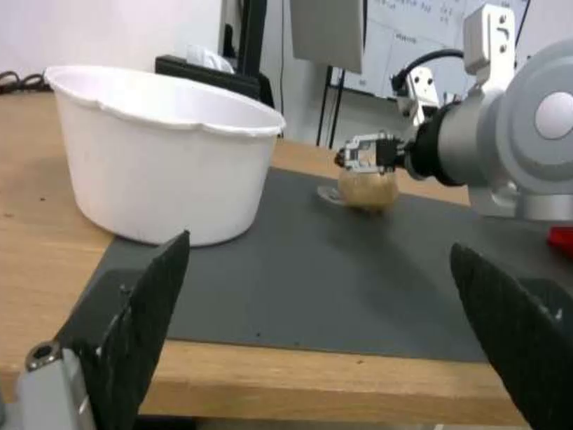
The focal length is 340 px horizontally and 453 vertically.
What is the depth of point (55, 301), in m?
0.24
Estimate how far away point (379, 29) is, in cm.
264.3
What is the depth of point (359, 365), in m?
0.26
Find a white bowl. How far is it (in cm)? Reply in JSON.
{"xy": [170, 153], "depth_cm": 26.7}
